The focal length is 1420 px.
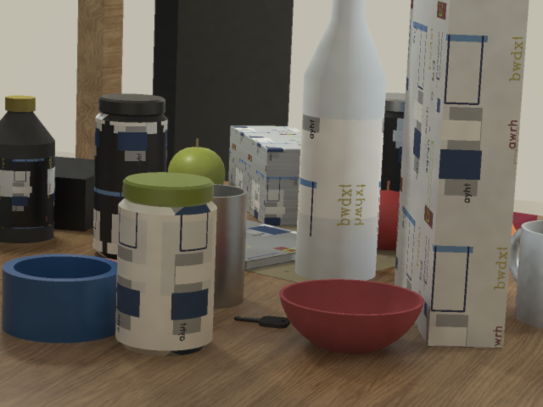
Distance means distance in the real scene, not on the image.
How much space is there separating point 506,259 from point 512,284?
23.4 centimetres

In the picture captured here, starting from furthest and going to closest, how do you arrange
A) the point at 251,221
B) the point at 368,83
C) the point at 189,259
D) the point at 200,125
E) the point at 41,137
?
the point at 200,125, the point at 251,221, the point at 41,137, the point at 368,83, the point at 189,259

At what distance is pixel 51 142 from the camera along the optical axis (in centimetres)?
141.5

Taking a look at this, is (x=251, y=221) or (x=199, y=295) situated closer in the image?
(x=199, y=295)

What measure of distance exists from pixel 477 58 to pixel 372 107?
0.738ft

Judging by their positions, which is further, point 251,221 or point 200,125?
point 200,125

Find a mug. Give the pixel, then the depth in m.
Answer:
[528, 272], 1.180 m

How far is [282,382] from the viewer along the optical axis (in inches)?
39.39

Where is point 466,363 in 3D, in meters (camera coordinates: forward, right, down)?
(1.066, 0.146, 0.120)

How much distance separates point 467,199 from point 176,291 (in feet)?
0.767

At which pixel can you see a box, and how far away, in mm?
(266, 170), 1531 mm

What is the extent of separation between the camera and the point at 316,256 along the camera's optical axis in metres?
1.302

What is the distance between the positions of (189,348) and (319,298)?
0.137 meters

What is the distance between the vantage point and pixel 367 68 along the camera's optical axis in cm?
127.5

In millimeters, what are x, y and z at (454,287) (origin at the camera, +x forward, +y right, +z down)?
(1098, 141, 65)

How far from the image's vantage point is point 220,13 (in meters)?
2.590

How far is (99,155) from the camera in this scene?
1.344 metres

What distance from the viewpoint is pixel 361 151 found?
128.2cm

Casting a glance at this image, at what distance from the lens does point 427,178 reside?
3.714ft
